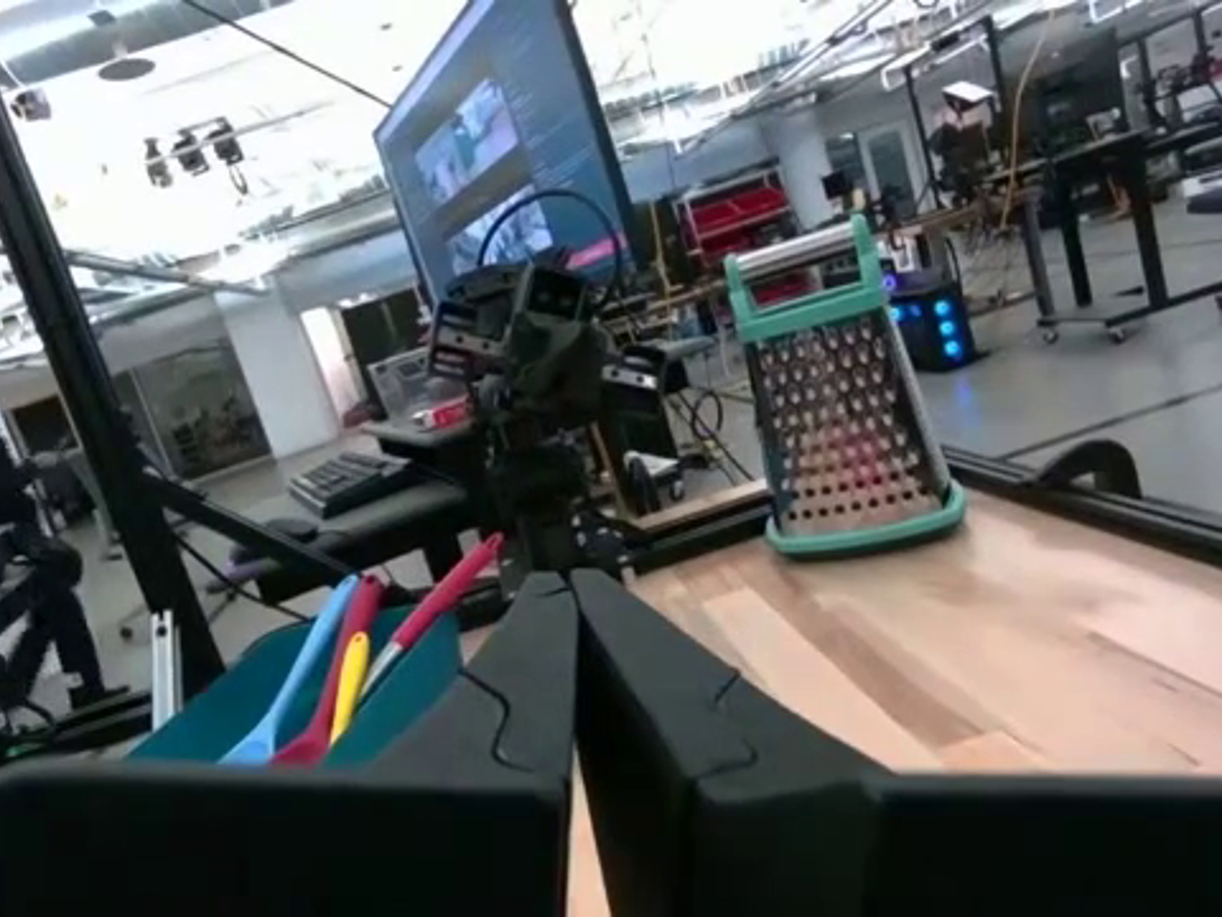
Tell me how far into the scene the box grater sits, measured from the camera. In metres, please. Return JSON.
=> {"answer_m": 0.649}
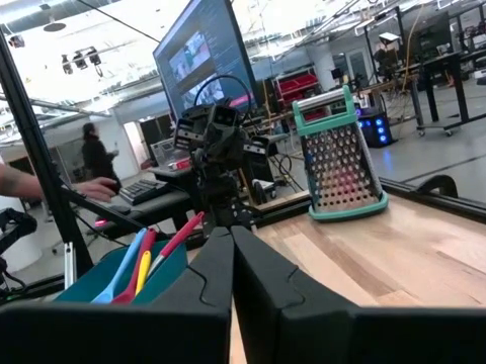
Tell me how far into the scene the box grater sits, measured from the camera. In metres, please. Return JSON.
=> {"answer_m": 0.649}
